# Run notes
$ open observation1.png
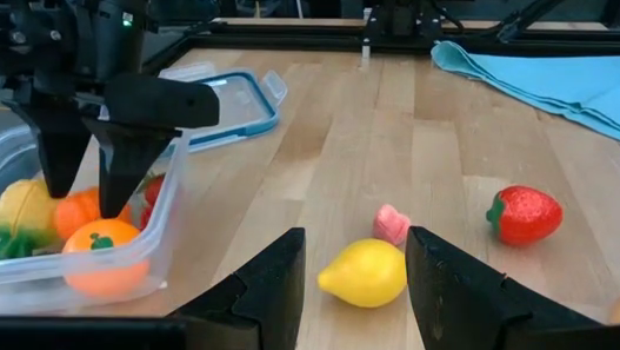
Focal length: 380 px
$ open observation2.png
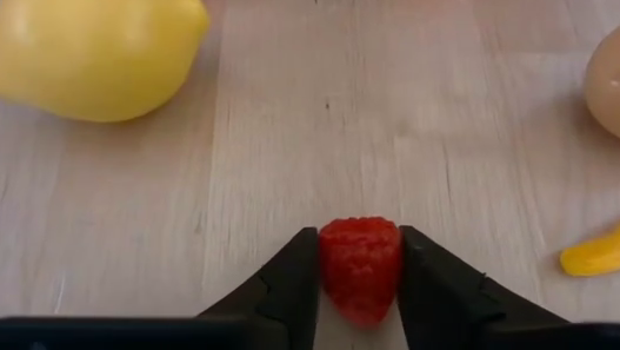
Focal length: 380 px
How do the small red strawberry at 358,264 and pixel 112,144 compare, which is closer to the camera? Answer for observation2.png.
small red strawberry at 358,264
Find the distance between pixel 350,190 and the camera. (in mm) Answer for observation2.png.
116
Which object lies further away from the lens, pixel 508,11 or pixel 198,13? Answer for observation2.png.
pixel 508,11
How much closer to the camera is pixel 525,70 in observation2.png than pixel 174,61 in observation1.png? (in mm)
497
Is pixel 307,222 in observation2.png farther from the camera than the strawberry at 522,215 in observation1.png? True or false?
false
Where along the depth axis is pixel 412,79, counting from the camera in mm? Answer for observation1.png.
528
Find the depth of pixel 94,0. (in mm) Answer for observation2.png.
91
